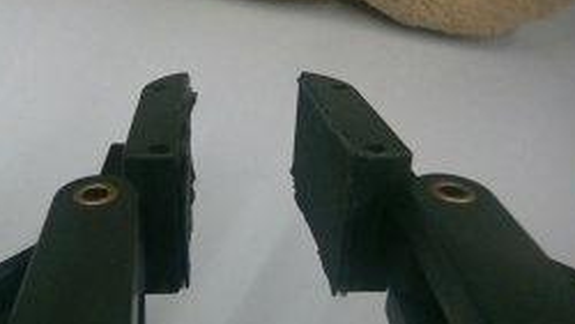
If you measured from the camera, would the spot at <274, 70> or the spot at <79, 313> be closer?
spot at <79, 313>
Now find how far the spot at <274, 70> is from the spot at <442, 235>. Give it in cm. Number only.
15.6
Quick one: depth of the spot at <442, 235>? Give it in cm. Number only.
7.1
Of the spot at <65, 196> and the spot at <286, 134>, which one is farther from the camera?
spot at <286, 134>
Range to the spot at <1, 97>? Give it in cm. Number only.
17.3
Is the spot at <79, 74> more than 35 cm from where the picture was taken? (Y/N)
N
